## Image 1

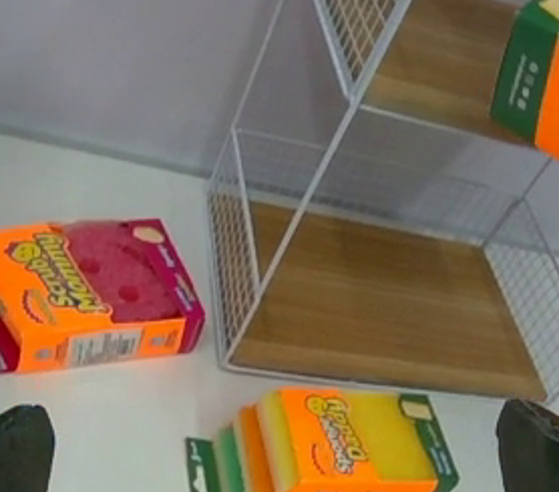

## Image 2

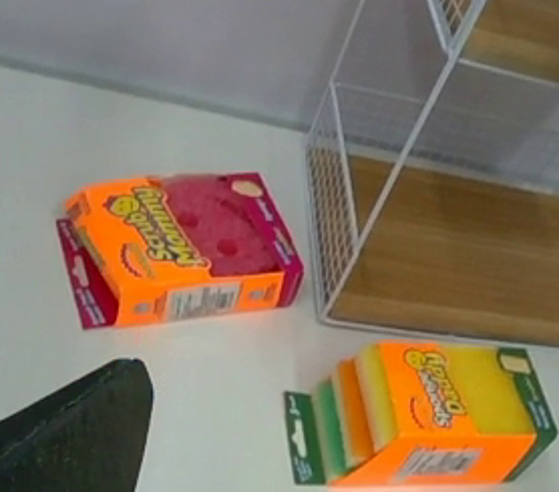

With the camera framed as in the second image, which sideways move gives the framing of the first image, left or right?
Right.

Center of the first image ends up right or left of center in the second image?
Right.

